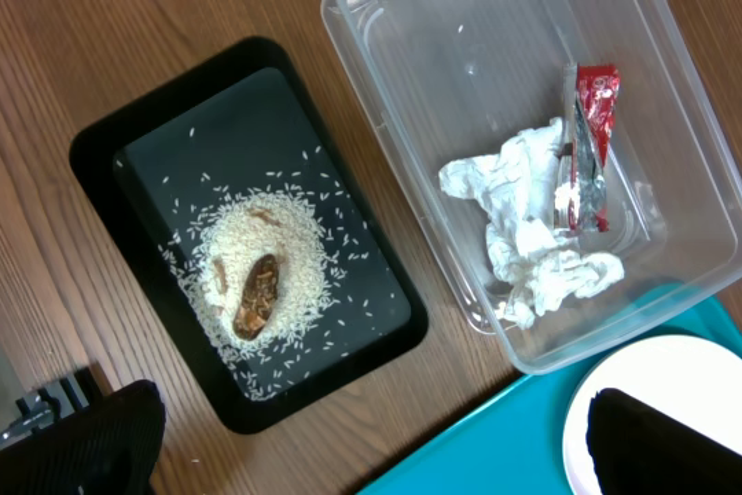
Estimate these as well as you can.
What would the black tray measure tip to tip (millimetres)? -> Approx. 281 millimeters.
Would the black tray make it through a 92 millimeters-wide passage? -> No.
please estimate depth for the white napkin
(in millimetres) -> Approx. 337 millimeters.
How far would I have to move to get from the black tray seen at (191, 145) to the red wrapper seen at (594, 103) in a straight line (millimetres)? -> Approx. 321 millimeters.
